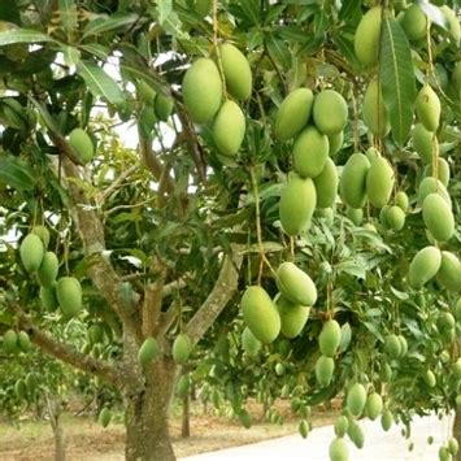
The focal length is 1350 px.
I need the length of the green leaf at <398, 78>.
I'd put the green leaf at <398, 78> at 19 centimeters.
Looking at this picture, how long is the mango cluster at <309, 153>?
Around 23 centimeters, longest side.
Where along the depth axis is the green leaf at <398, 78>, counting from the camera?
202 centimeters or so.
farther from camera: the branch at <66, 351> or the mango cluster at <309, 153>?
Probably the branch.
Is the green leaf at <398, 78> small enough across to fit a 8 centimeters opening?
Yes
